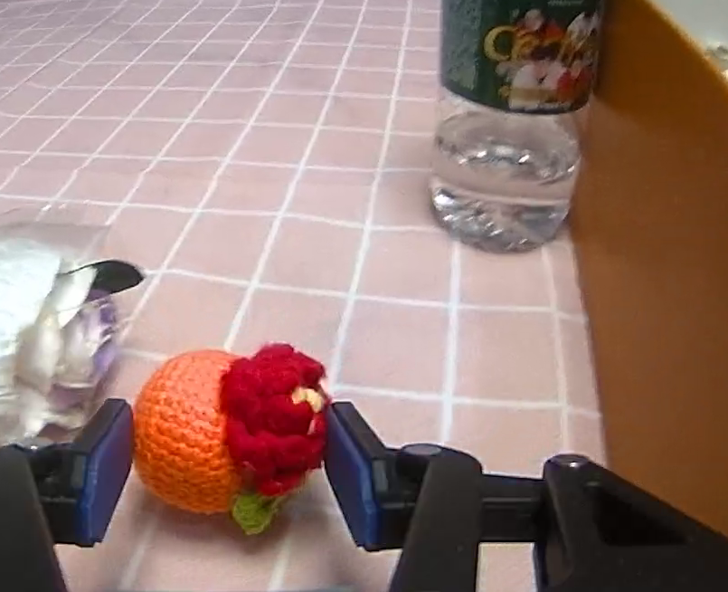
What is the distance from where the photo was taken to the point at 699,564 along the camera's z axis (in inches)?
2.81

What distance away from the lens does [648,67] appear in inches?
7.45

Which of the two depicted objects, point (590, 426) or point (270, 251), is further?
point (270, 251)

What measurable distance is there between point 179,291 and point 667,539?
0.683 feet

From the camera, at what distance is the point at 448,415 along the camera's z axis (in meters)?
0.215

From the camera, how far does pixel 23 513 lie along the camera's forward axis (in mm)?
76

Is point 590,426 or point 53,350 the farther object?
point 590,426

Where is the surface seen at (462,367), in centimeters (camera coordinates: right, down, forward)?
(3.4, 2.4, 23.0)

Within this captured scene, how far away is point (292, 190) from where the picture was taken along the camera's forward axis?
1.018ft

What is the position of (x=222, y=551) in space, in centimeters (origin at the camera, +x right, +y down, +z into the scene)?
(-3.6, 7.0, 17.4)

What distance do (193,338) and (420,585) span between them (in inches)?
7.03

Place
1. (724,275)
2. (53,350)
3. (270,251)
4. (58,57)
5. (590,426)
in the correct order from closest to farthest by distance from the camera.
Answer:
(724,275)
(53,350)
(590,426)
(270,251)
(58,57)

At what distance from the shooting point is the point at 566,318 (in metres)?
0.251

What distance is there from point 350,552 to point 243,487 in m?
0.043

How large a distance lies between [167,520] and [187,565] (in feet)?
0.052

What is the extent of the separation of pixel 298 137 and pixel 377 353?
0.162 meters

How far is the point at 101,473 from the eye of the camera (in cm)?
11.1

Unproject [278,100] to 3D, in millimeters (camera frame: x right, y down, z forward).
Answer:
(-48, -115, 388)

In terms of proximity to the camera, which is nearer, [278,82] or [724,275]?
[724,275]

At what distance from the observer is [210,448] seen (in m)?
0.145

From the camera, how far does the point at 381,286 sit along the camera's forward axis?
0.261m

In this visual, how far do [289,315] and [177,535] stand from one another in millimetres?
95

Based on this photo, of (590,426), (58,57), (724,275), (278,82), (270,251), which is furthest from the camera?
(58,57)
